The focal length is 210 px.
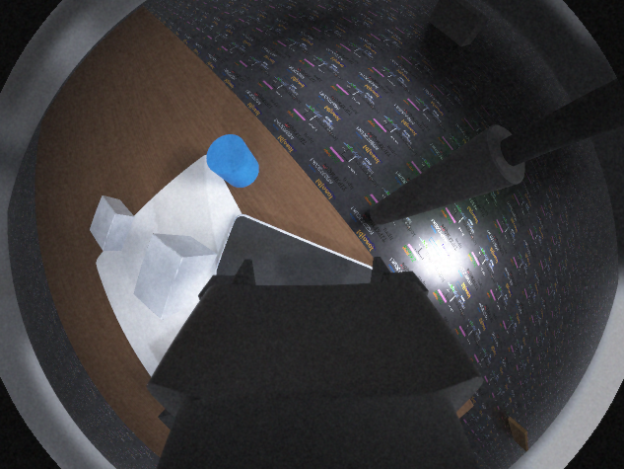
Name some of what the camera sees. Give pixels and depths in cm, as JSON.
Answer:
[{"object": "box", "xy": [173, 273], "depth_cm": 14.2}, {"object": "block", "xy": [111, 223], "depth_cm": 17.4}, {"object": "phone", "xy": [285, 258], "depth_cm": 19.8}, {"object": "cylinder", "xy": [233, 161], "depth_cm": 16.4}]

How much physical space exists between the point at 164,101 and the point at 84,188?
0.710 ft

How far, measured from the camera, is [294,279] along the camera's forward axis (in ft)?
0.648

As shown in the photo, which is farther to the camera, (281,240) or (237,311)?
(281,240)

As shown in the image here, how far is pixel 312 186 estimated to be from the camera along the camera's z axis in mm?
210

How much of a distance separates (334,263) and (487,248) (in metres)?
1.076

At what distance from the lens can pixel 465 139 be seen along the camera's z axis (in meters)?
0.855

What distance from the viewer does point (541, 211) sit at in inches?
32.81

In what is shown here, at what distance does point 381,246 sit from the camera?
83.4 cm

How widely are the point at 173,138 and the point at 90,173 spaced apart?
0.209m

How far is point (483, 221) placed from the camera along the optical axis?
2.737 feet

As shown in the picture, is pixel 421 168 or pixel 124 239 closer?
pixel 124 239

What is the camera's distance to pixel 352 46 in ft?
2.905

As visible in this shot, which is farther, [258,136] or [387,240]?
[387,240]

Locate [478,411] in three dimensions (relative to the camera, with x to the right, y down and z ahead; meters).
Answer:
(1.147, 1.215, 0.774)

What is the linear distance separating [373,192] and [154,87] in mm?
807

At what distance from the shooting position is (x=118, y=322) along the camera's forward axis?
0.670 ft

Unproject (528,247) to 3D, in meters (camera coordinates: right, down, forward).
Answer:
(1.333, 0.078, 0.824)
